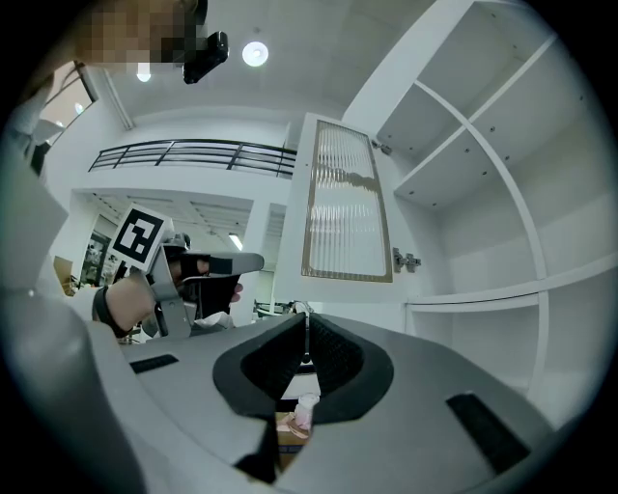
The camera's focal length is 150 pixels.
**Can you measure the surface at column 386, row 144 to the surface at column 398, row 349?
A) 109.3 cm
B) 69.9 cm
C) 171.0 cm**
B)

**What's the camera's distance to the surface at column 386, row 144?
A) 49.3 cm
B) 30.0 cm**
A)

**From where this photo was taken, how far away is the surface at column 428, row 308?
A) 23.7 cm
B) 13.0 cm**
A)

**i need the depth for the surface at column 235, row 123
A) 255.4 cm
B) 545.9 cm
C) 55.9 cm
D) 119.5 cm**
A)

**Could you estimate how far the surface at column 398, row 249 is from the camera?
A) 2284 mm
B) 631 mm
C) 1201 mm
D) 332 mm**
D)

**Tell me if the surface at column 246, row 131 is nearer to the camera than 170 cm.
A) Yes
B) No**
B)

